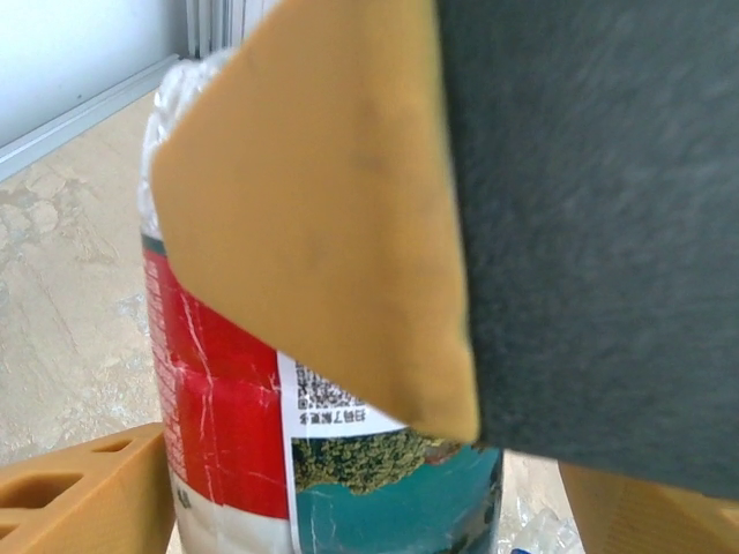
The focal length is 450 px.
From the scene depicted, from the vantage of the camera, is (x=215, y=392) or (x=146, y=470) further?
(x=146, y=470)

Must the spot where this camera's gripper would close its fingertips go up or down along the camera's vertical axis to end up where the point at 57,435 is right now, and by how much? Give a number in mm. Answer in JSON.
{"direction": "down", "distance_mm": 88}

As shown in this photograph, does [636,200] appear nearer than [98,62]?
Yes

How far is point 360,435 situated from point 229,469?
1.9cm

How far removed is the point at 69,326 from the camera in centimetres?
38.7

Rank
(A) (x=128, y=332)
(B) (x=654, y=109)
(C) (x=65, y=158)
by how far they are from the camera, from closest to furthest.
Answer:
(B) (x=654, y=109) < (A) (x=128, y=332) < (C) (x=65, y=158)

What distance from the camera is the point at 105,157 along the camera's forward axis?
1.679ft

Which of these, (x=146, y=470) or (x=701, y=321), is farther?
(x=146, y=470)

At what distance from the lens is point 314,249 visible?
3.8cm

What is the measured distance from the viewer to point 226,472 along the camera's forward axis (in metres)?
0.062

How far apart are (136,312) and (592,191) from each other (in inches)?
17.47

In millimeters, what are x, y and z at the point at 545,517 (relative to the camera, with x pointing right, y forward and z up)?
(160, 395, -216)

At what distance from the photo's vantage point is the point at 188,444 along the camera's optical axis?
64 millimetres

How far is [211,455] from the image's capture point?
0.203 feet

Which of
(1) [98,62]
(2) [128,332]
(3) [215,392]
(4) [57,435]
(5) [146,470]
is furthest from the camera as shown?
(1) [98,62]

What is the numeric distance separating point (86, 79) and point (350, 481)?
727 millimetres

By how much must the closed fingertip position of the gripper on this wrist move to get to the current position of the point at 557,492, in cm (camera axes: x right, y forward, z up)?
(17.7, 31.8, -16.7)

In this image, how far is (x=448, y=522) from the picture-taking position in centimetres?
6.9

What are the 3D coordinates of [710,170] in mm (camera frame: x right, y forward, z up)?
(22, 28, 6)

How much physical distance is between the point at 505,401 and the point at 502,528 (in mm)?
415

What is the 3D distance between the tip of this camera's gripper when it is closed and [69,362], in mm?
371

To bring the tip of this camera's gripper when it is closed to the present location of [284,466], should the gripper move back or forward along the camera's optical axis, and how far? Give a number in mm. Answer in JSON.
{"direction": "back", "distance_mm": 35}

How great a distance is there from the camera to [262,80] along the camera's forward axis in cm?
3.6

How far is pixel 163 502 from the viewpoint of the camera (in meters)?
0.086

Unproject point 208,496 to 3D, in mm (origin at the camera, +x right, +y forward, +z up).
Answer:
(-23, 65, -33)

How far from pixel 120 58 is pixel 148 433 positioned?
2.392 feet

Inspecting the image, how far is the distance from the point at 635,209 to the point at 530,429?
18 mm
